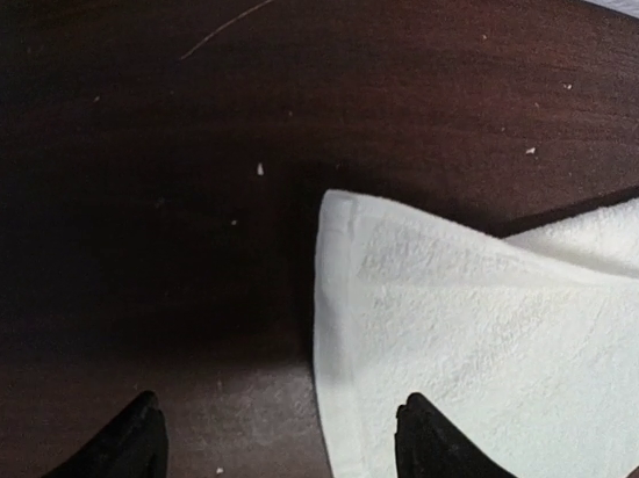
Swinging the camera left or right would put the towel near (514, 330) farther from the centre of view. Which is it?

left

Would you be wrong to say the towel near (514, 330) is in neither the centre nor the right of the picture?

yes

